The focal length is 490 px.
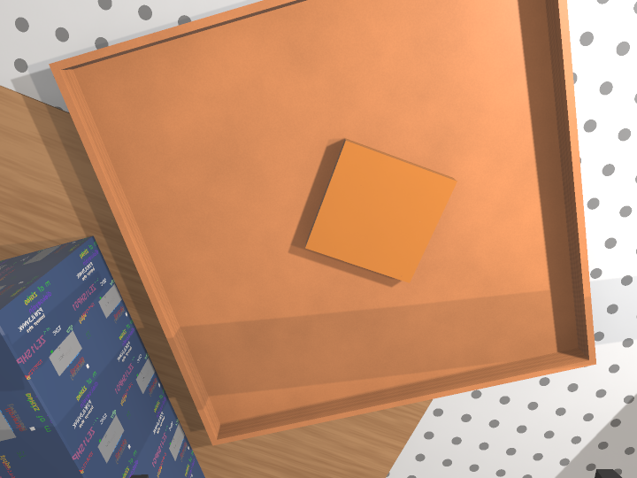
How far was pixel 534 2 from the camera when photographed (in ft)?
0.785

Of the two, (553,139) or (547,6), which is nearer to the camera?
(547,6)

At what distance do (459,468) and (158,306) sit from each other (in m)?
0.236

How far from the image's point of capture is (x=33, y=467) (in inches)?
8.82

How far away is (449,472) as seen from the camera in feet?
1.144

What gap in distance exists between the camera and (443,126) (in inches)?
10.23

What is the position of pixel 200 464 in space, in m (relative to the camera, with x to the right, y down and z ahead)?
(-0.083, 0.157, 0.344)

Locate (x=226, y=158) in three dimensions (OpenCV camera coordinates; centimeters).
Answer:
(-4.9, -4.4, 26.6)

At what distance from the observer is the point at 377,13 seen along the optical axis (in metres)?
0.241

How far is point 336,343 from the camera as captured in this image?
30.7 centimetres

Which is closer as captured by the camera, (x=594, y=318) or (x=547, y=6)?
(x=547, y=6)

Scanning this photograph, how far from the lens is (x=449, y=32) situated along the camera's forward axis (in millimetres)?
244

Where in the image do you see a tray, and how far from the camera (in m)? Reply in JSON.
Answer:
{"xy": [257, 165], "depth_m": 0.267}

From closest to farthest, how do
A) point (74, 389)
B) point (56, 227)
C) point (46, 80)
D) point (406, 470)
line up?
point (74, 389), point (46, 80), point (56, 227), point (406, 470)

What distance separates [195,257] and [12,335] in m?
0.103

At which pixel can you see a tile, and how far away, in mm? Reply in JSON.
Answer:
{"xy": [379, 211], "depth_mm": 268}

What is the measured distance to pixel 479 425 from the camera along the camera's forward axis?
1.096 feet

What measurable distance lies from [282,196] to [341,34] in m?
0.089

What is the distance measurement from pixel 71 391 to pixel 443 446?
0.241 m

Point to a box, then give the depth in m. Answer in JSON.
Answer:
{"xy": [80, 375], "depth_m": 0.241}
